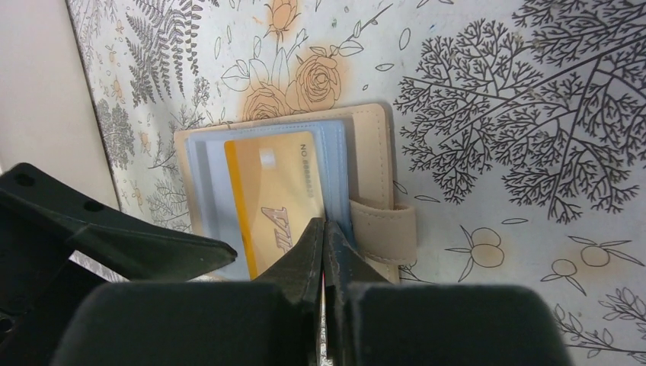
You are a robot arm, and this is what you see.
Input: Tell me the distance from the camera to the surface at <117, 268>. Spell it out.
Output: eighteen centimetres
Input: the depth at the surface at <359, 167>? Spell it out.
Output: fourteen centimetres
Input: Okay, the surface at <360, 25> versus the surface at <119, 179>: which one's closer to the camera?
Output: the surface at <360, 25>
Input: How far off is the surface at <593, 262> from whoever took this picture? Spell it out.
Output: ten centimetres
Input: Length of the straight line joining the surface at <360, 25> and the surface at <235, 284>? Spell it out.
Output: twelve centimetres
